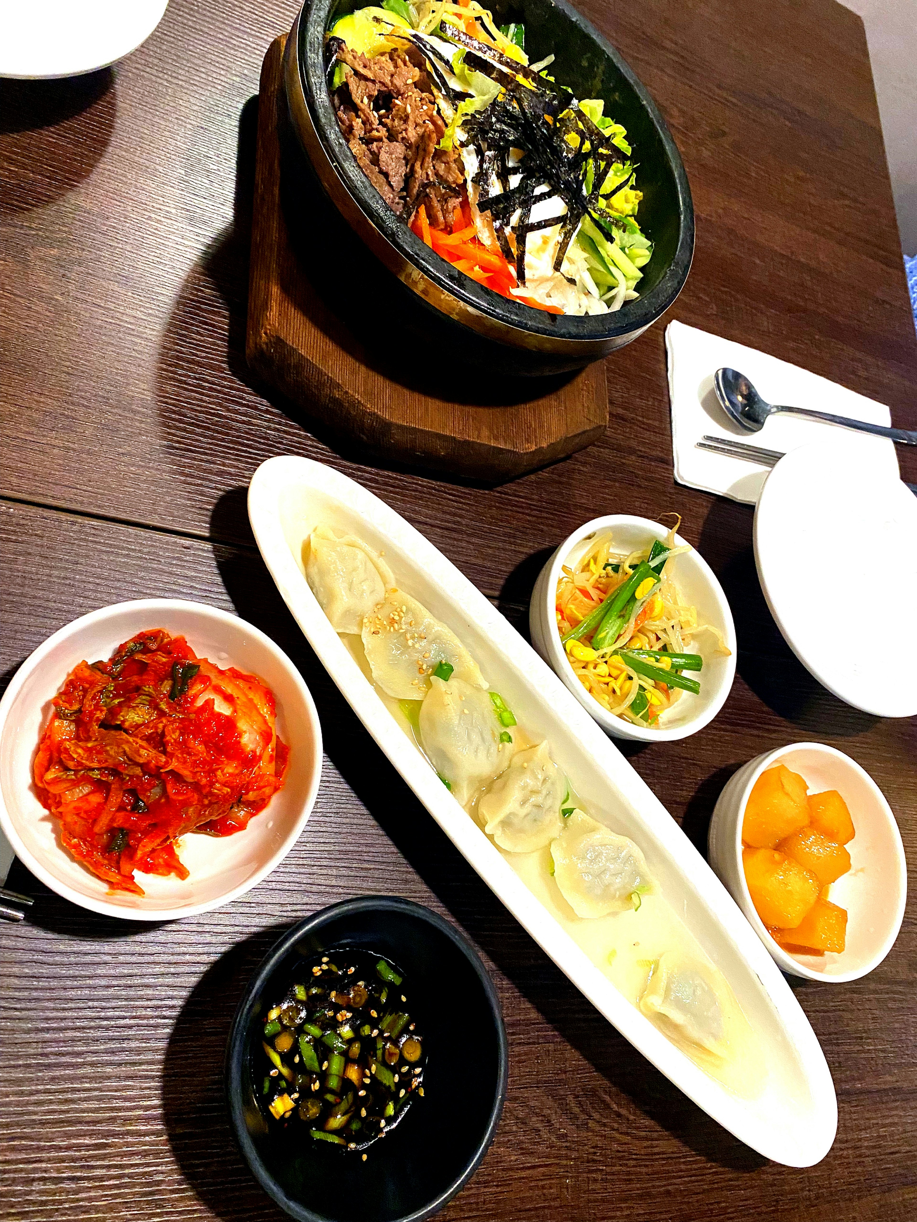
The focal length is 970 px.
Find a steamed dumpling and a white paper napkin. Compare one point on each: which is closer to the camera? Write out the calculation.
Steamed dumpling: pixel (461, 736), depth ≈ 38.0 cm
White paper napkin: pixel (775, 430), depth ≈ 55.9 cm
Comparison: 38.0 < 55.9
Closer: steamed dumpling
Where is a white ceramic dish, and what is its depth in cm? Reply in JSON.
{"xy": [591, 775], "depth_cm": 39.2}
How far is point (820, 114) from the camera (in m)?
0.697
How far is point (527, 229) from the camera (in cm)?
43.9
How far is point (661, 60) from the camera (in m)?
0.610
